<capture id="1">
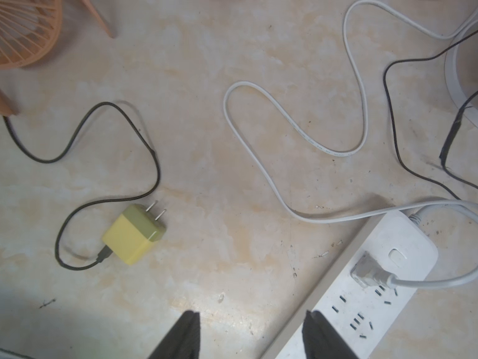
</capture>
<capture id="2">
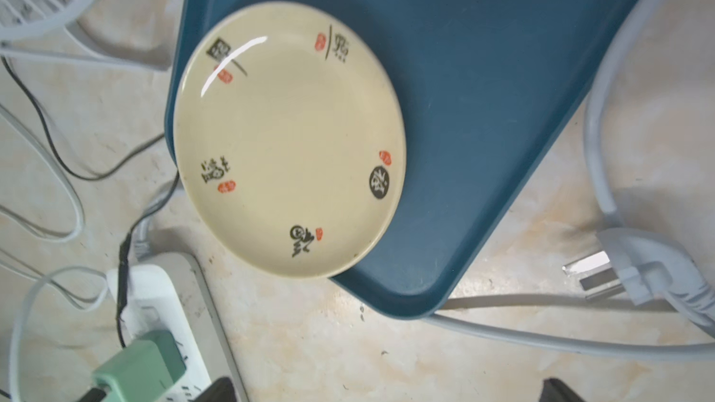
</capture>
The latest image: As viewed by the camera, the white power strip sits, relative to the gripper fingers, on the left.
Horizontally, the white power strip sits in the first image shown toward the right.
